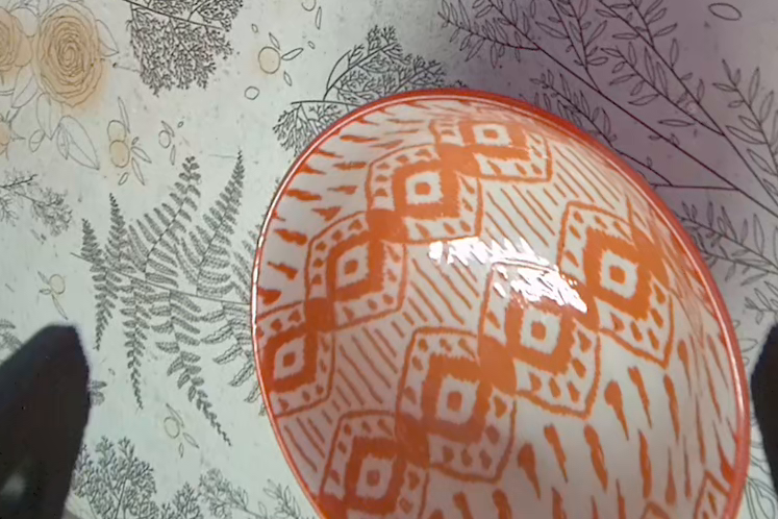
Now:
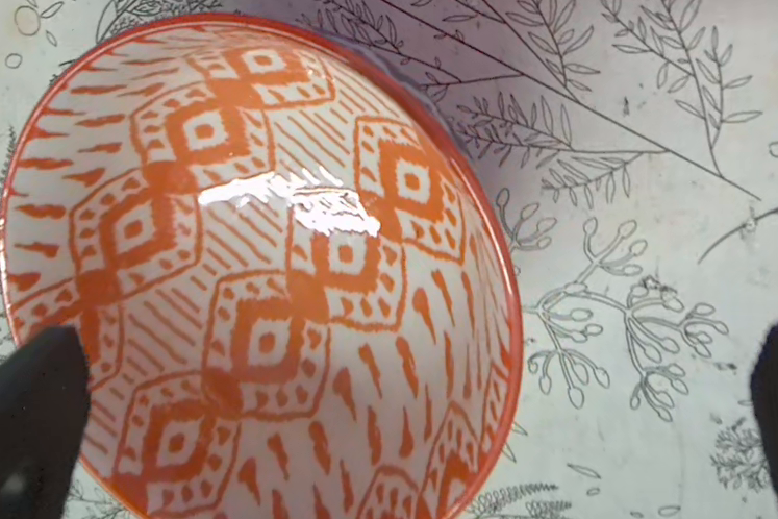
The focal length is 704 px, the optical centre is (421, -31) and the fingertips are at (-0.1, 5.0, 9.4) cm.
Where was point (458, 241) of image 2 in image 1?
[663, 343]
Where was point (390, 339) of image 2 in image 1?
[577, 425]
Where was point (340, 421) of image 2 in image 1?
[523, 495]
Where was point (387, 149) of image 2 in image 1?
[595, 238]
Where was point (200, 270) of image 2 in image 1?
[400, 317]
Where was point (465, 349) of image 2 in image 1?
[666, 453]
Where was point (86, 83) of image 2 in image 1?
[353, 132]
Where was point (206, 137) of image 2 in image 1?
[423, 194]
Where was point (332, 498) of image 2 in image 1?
out of view
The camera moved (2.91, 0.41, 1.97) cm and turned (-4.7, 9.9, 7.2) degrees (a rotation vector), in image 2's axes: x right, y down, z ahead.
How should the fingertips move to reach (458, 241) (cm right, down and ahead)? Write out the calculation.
Match in image 1: (663, 343)
Lens distortion: small
Corrected for the turn = (663, 343) rotated by (4.7, -9.9, -7.2) degrees = (565, 234)
Shift in x = 565 - 458 = 107 px
Pixels from centre = 565 - 421 = 144 px
Depth = (focal length · move right - pixels from centre · move ahead) / shift = (704 · 2.91 - 144 · 1.97) / 107 = (2048.64 - 283.68) / 107 = 1764.96 / 107 = 16.5 cm
Right of the camera ≈ 0.9 cm
Down from the camera ≈ 6.0 cm
From the fingertips = (right, down, depth) - fingertips = (0.9, 6.0, 16.5) - (-0.1, 5.0, 9.4) = (1.0, 1.0, 7.1) cm
Between the fingers? no
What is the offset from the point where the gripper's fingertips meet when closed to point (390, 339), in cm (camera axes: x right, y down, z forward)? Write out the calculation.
Match in image 1: (577, 425)
Lens distortion: small
Corrected for the turn = (577, 425) rotated by (4.7, -9.9, -7.2) degrees = (497, 322)
Shift in x = 497 - 390 = 107 px
Pixels from centre = 497 - 421 = 76 px
Depth = (focal length · move right - pixels from centre · move ahead) / shift = (704 · 2.91 - 76 · 1.97) / 107 = (2048.64 - 149.72) / 107 = 1898.92 / 107 = 17.7 cm
Right of the camera ≈ -0.8 cm
Down from the camera ≈ 8.8 cm
From the fingertips = (right, down, depth) - fingertips = (-0.8, 8.8, 17.7) - (-0.1, 5.0, 9.4) = (-0.7, 3.8, 8.3) cm
Between the fingers? no
